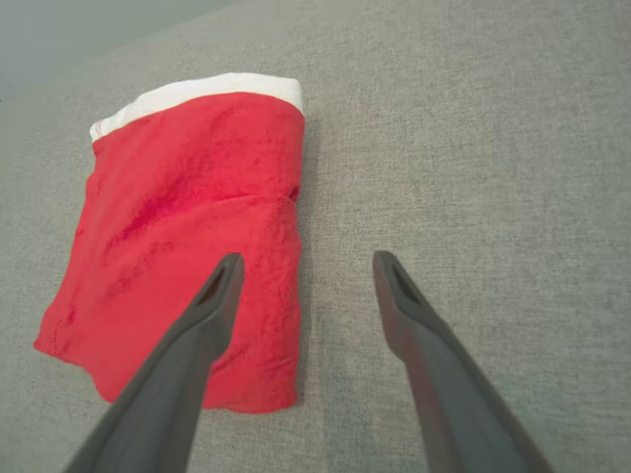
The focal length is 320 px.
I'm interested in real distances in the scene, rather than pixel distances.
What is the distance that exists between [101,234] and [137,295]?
0.043m

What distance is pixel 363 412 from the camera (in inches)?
5.63

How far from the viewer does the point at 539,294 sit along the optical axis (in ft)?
0.449

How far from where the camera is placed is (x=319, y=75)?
0.208m

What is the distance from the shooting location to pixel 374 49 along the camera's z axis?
202 millimetres

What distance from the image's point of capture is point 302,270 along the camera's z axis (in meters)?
0.169

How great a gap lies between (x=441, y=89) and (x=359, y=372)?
0.503 ft

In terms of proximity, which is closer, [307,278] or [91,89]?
[307,278]

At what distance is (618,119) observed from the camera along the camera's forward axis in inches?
5.85

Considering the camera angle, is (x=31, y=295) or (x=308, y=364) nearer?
(x=308, y=364)

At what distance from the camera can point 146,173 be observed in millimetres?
167

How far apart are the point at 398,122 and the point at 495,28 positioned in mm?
77

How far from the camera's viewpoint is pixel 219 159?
165 millimetres

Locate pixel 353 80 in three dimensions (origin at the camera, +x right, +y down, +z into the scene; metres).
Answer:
(0.023, -0.096, 0.198)

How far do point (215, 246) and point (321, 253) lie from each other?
0.178 ft

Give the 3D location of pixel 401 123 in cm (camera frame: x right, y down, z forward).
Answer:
(4.7, -6.2, 17.9)

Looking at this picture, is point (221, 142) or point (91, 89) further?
point (91, 89)
